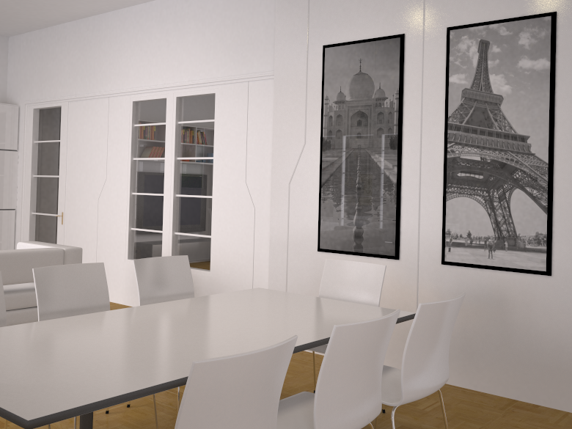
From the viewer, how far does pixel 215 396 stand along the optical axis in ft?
6.39

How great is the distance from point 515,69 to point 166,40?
4.01 metres

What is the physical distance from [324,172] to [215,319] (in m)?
2.42

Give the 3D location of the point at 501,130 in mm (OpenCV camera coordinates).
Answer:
(1523, -596, 4601)

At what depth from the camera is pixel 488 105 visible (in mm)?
4655

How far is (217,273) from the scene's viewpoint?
21.8ft

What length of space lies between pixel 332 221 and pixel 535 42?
6.91ft

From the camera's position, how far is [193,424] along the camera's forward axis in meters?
1.93

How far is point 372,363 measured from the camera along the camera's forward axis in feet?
8.81

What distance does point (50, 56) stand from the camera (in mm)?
8559

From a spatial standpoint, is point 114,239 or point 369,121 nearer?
point 369,121

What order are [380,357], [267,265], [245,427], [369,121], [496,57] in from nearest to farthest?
[245,427] < [380,357] < [496,57] < [369,121] < [267,265]

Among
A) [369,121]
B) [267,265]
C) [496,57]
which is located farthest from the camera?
[267,265]

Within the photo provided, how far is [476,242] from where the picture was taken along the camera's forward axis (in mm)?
4740

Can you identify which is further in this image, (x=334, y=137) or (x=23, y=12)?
(x=23, y=12)

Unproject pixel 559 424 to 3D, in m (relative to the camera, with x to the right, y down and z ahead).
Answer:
(1.70, 1.30, 4.16)

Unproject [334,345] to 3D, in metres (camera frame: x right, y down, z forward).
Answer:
(0.18, 0.48, 2.43)

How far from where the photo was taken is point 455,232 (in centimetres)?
484

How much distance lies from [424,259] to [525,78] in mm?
1517

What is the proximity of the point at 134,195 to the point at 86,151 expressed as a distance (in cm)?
106

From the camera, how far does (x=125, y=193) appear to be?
298 inches

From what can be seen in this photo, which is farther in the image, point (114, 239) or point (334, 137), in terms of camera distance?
point (114, 239)

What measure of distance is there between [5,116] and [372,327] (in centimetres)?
786
